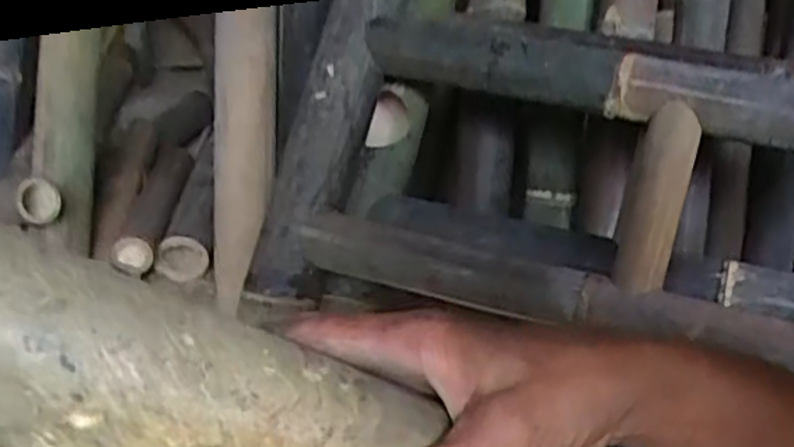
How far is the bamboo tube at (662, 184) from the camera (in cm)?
78.2
